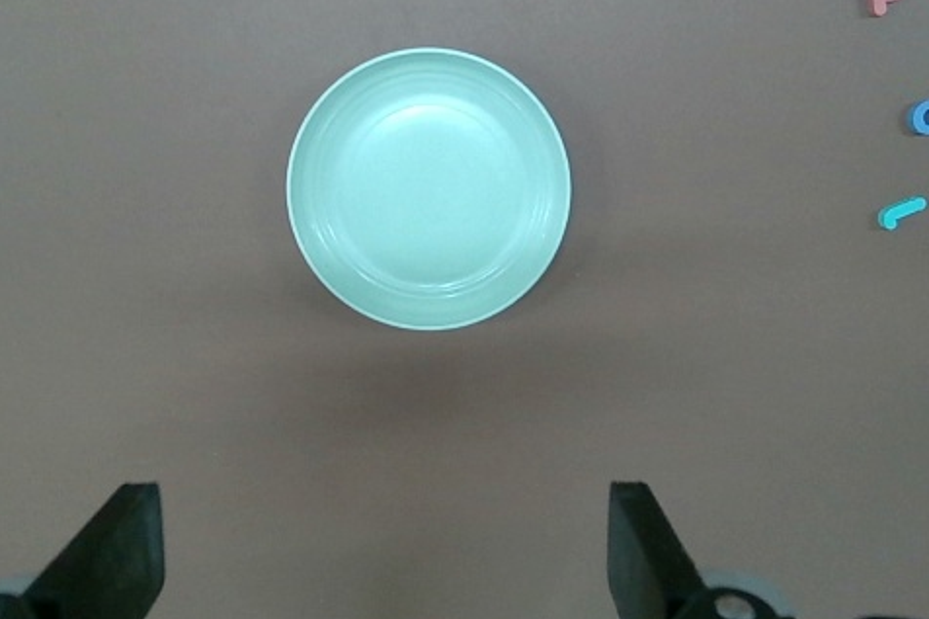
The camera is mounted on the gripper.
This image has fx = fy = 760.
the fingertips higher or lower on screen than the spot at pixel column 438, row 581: higher
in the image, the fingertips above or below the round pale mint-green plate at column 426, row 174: below
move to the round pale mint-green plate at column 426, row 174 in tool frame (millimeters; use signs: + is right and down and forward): (3, -55, 385)
